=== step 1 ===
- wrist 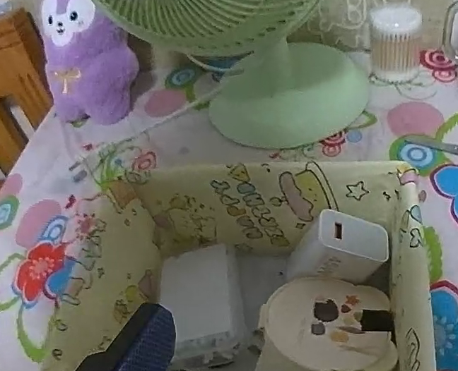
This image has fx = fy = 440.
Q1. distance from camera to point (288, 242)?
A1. Roughly 29.9cm.

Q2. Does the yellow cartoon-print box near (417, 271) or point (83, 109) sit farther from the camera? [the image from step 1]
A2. Point (83, 109).

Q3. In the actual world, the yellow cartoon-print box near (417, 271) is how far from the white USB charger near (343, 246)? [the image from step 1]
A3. Roughly 5.7cm.

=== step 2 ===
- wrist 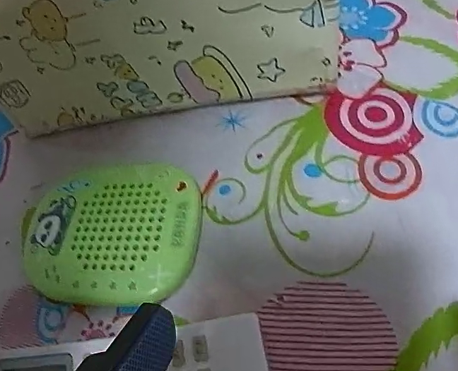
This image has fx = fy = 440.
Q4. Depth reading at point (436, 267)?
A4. Roughly 15.7cm.

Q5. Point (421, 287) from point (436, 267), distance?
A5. Roughly 1.1cm.

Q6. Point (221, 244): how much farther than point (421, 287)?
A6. Roughly 3.2cm.

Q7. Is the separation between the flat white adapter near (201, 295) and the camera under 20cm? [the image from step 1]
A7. No.

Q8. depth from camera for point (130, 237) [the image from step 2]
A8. Roughly 18.9cm.

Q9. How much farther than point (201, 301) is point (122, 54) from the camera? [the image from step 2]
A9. Roughly 2.9cm.

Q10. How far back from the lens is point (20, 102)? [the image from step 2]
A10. Roughly 22.6cm.

